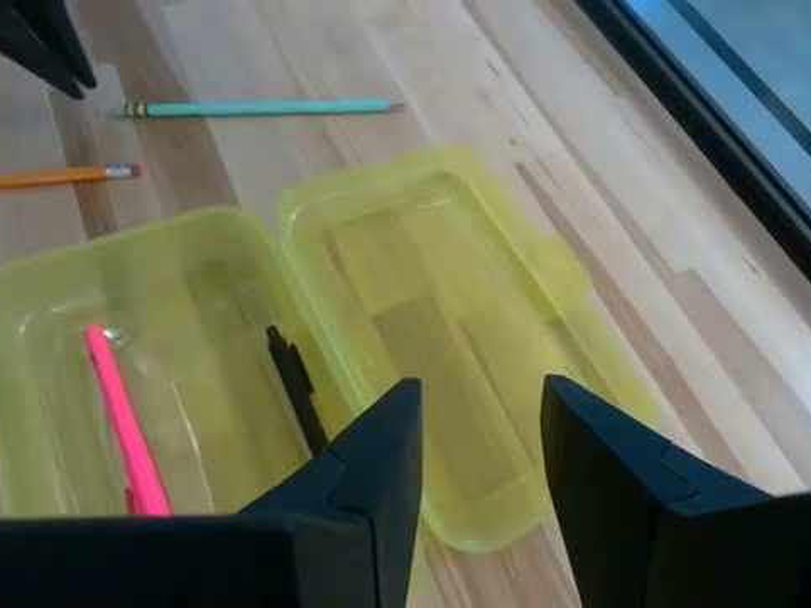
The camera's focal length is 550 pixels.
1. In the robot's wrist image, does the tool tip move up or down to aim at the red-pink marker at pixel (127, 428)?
Down.
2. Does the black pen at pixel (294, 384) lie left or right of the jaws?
Left.
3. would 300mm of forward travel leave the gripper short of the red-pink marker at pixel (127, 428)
No.
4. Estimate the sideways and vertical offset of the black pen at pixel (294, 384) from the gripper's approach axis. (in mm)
80mm to the left and 83mm down.
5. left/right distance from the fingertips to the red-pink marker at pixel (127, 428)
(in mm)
155mm to the left.
